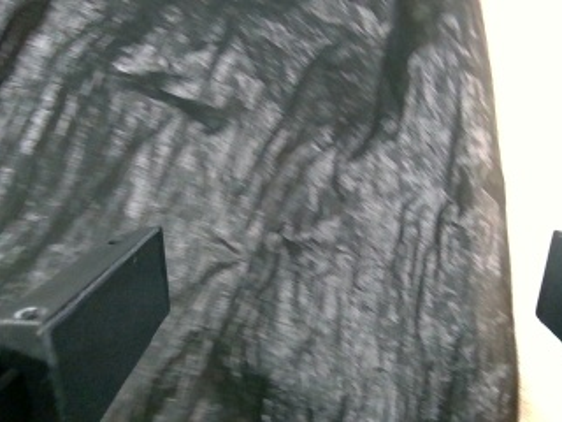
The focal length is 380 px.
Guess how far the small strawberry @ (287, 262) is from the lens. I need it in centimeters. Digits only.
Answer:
Not in frame
Can the camera see the bag right now? Write 1 for yes and 0 for no.
Answer:
1
